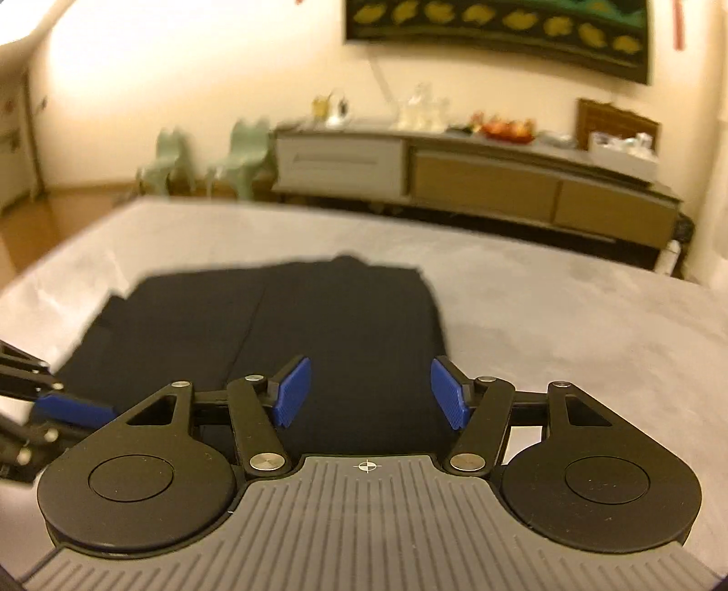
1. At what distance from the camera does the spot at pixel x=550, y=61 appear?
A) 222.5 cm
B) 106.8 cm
B
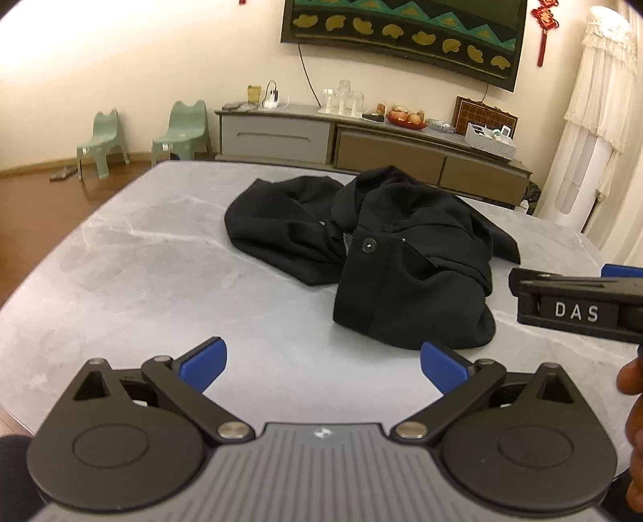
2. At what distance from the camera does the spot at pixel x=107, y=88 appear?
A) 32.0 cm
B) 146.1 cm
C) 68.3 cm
B
